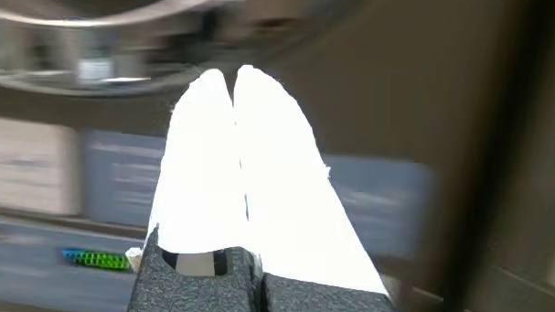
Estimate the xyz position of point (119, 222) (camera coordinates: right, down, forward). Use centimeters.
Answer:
(-14.4, 6.1, 53.0)

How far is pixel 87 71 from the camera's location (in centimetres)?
46.7

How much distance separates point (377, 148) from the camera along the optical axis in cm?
49.8

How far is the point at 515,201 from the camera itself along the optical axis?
20.70 inches

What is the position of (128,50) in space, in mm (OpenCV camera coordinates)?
(-120, -85, 464)

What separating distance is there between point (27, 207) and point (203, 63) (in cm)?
21.4

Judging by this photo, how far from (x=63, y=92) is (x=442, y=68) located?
299mm

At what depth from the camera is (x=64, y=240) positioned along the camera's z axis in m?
0.54

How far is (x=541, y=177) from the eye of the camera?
50.3cm

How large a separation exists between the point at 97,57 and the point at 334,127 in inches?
7.83

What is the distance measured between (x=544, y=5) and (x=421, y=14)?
9.2cm

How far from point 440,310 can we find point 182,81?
1.143ft

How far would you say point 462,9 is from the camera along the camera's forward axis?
17.64 inches

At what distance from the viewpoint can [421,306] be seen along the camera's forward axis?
0.61 meters

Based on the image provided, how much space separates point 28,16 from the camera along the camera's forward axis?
453 mm

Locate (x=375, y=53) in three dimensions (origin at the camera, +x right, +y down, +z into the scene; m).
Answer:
(0.071, -0.077, 0.459)

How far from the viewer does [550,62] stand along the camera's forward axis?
46.8 cm
